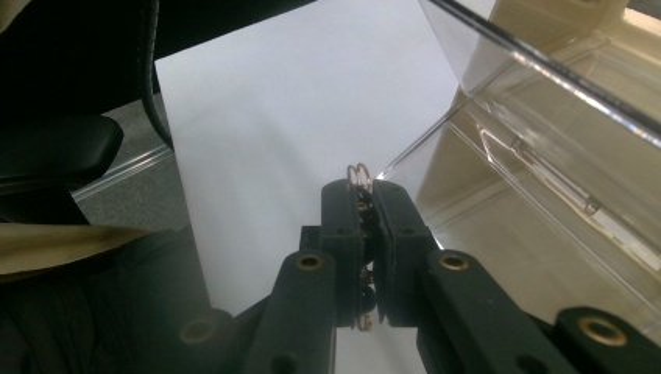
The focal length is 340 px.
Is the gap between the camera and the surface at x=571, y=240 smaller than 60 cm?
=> yes
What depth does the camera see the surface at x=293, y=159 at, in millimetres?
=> 352 mm
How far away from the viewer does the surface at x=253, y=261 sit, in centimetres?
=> 29.0 cm
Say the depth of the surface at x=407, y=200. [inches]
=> 3.8 in
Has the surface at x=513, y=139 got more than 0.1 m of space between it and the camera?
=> yes
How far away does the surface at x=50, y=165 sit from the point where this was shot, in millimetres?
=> 359 mm
